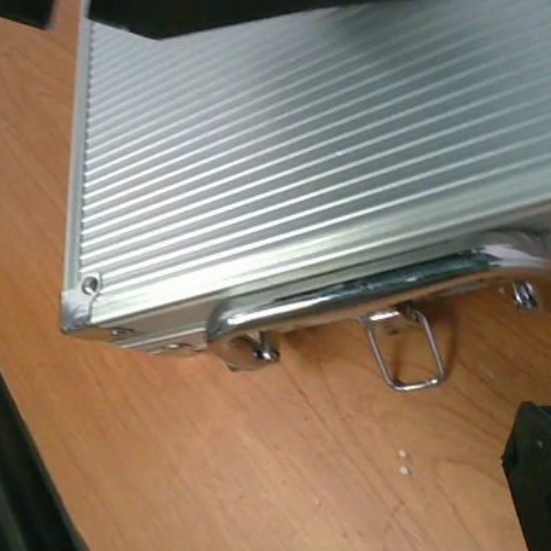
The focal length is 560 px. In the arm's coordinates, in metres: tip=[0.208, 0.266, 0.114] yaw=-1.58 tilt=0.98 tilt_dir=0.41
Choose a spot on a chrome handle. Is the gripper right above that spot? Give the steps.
Chrome handle: at (386, 291)
Going straight down, the gripper lands at: (421, 455)
Error right in the image: about 0.010 m (measured in the arm's xy plane; from this camera angle, the point appears left of the landing spot)
Error up in the image: about 0.038 m
Image right, in the arm's axes = (cos(yaw), sin(yaw)) = (cos(-1.58), sin(-1.58)) = (-0.009, -1.000)
Image up, in the arm's axes = (-sin(yaw), cos(yaw)) = (1.000, -0.009)
Move = error right * image right + error up * image up = 0.010 * (-0.009, -1.000) + 0.038 * (1.000, -0.009) = (0.038, -0.010) m
Target = tip + move = (0.208, 0.266) + (0.038, -0.010) = (0.246, 0.256) m
Length of the move = sqrt(0.038^2 + (-0.010)^2) = 0.039 m
Lined up (within 0.02 m)? 0.039 >= 0.02, so no
